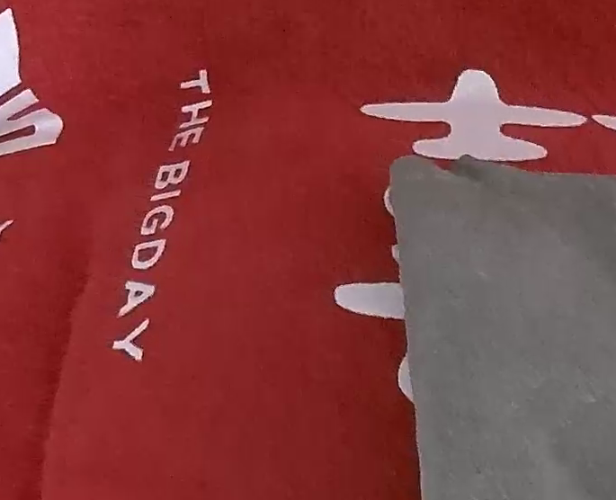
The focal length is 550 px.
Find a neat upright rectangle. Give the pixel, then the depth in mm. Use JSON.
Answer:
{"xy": [576, 384], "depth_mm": 255}

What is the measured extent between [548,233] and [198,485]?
0.887 feet

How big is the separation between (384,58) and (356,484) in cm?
34.2

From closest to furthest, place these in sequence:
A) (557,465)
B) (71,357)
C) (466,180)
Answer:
(557,465)
(466,180)
(71,357)

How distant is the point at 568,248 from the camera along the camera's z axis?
11.68 inches

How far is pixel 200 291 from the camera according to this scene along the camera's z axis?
40.7 centimetres

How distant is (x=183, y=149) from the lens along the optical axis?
50.6 centimetres

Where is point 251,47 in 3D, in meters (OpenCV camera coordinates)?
(-0.055, -0.183, 0.474)

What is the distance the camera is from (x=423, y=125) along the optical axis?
0.446 meters

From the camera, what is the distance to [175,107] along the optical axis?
0.534 m

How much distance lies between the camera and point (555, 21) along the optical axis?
393mm

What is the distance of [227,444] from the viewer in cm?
34.1

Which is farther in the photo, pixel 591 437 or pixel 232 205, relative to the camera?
pixel 232 205

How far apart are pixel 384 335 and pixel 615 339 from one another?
0.143 metres

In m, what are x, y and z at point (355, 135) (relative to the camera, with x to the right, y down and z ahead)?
(0.036, -0.096, 0.455)

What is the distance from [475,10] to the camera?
0.406 meters

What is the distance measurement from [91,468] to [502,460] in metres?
0.292

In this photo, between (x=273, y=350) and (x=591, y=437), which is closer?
(x=591, y=437)
